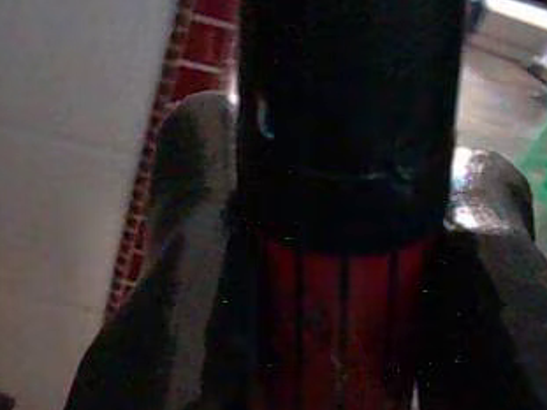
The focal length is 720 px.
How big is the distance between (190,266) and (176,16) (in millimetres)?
661

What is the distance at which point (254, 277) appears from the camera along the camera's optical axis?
0.245 feet

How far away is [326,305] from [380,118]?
0.071ft

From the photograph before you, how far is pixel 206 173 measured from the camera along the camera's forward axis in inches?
3.30

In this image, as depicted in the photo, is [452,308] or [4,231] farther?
[4,231]

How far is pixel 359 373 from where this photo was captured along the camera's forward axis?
8.2 centimetres

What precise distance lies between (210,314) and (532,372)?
0.095ft

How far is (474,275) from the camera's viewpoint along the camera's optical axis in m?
0.073

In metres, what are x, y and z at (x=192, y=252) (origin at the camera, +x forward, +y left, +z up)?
(0.073, 0.008, -0.005)

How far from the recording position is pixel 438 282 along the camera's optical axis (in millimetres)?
78

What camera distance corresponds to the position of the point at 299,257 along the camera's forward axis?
0.243 feet

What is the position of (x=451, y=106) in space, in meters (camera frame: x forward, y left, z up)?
(0.070, -0.017, 0.010)

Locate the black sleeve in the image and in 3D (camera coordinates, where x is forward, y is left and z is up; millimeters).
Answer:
[345, 78], at (64, -6, 11)

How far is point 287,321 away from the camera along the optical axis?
0.079 m

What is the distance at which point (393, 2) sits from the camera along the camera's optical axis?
2.40 inches

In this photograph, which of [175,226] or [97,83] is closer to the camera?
[175,226]

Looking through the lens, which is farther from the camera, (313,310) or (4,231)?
(4,231)
